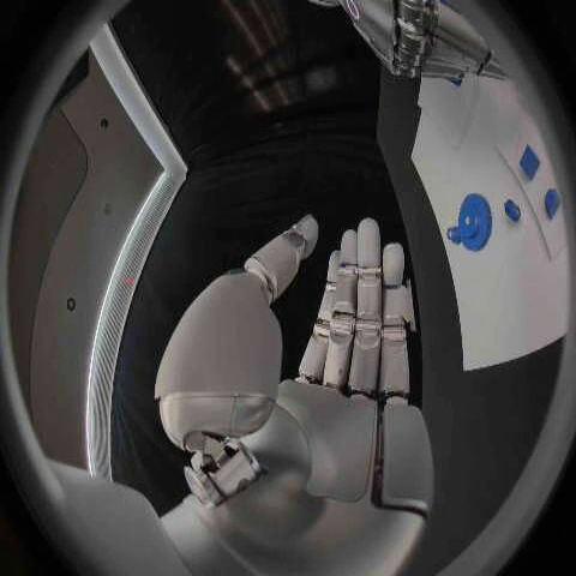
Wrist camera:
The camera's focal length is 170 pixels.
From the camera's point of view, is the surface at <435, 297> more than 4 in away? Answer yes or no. Yes
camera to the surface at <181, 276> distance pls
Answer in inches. Somewhere near 34.2 in.
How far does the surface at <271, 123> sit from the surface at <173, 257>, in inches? Estimated: 42.5 in.
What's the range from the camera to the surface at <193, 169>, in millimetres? Around 1307 mm.
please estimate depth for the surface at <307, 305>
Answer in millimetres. 636 mm from the camera.
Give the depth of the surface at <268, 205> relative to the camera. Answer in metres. It's 0.847 m away.
